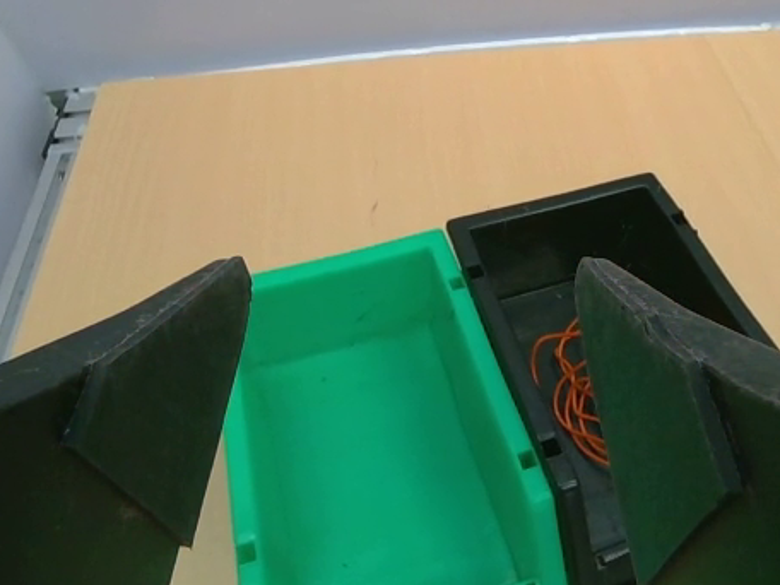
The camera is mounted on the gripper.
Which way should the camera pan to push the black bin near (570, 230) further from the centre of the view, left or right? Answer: Left.
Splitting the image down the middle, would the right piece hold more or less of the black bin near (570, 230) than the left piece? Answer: More.
